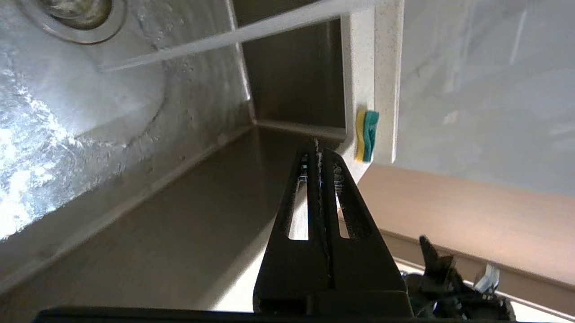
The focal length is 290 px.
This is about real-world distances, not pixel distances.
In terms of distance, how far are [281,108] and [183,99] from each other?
7.24 inches

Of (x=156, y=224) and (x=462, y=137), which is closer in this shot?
(x=156, y=224)

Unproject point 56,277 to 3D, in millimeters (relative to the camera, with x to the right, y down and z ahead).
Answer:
(-256, 122, 319)

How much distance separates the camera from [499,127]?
525 millimetres

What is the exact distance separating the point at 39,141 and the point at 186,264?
222 millimetres

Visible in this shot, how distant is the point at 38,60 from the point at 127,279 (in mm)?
261

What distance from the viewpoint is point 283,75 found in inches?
21.02

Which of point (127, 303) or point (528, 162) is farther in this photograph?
point (528, 162)

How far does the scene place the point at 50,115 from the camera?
336 mm

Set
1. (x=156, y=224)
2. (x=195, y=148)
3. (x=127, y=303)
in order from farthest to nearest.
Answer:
1. (x=195, y=148)
2. (x=156, y=224)
3. (x=127, y=303)

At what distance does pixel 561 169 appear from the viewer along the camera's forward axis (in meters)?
0.50

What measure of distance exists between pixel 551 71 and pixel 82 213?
2.344ft

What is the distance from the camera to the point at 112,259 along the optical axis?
0.33m

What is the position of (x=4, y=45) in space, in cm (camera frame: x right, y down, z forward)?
(-29.1, -12.5, 29.6)

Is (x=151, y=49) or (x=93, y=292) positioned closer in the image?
(x=93, y=292)

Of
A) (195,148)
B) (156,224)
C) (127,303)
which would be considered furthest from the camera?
(195,148)

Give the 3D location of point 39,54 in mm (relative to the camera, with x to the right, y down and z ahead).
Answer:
(-276, -124, 320)

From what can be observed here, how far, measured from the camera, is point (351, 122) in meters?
0.49

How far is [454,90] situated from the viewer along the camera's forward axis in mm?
540

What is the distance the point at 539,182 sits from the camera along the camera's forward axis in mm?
525

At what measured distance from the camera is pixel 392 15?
18.21 inches

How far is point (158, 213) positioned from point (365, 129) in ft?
1.14

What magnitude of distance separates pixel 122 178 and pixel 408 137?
1.789ft
